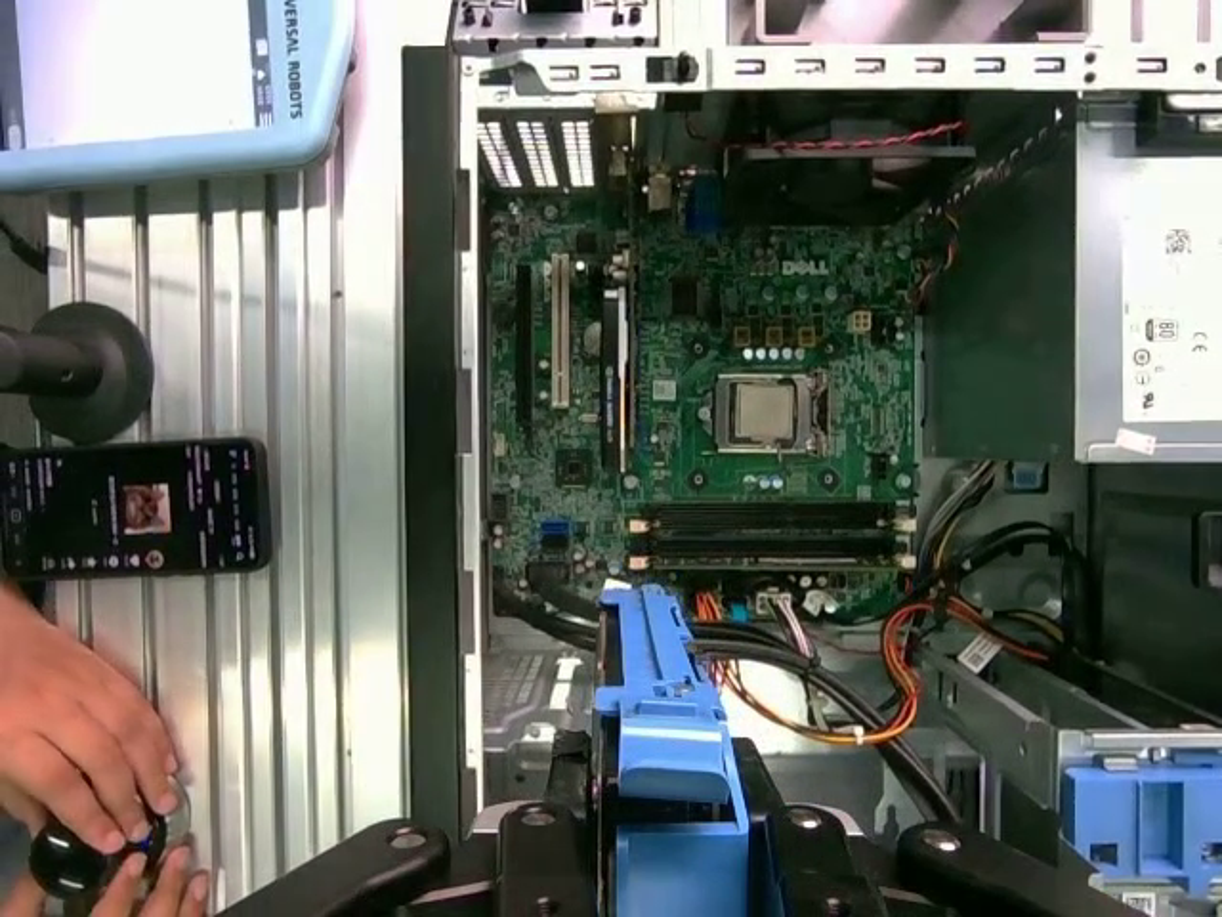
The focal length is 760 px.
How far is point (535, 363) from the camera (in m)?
0.429
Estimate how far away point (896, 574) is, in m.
0.434
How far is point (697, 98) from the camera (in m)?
0.282
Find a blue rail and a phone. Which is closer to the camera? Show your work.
Blue rail: pixel (659, 723), depth ~ 13.4 cm
Phone: pixel (136, 507), depth ~ 44.3 cm
Compare the depths: 13.4 < 44.3
Closer to the camera: blue rail
